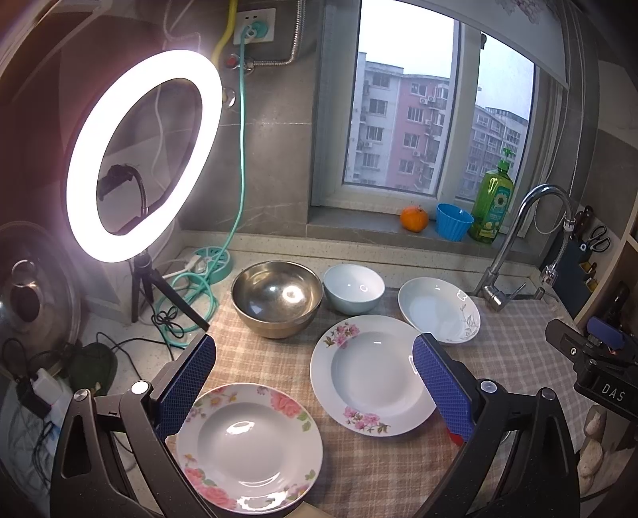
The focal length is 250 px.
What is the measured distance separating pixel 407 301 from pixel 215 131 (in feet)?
1.497

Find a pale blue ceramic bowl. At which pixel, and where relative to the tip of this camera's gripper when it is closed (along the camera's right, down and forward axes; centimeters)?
(353, 288), offset (7.4, 1.0, 32.6)

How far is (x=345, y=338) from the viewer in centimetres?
37.1

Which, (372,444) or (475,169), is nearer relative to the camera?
(372,444)

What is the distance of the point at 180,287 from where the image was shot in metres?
0.466

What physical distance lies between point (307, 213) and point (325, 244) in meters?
0.091

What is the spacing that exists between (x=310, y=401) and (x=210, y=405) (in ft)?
0.453

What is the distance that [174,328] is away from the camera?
39.7 centimetres

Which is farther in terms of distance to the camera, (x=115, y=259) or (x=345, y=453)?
(x=345, y=453)

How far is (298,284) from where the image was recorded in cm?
42.6

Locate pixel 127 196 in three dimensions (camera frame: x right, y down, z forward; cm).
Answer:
(-30.6, -11.2, 30.6)

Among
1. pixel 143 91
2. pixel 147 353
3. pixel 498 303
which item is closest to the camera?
pixel 143 91

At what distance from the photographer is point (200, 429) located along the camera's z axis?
238 mm

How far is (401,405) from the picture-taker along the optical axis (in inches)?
11.51

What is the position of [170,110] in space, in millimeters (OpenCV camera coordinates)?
(-329, -355, 408)

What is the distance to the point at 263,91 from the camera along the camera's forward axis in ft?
1.329

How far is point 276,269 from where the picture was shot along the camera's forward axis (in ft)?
1.437

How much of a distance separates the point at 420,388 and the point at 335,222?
0.437m

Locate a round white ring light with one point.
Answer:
[144, 155]

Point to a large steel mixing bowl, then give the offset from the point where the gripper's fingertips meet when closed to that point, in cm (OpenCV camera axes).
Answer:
(277, 298), offset (-6.2, 2.2, 28.1)
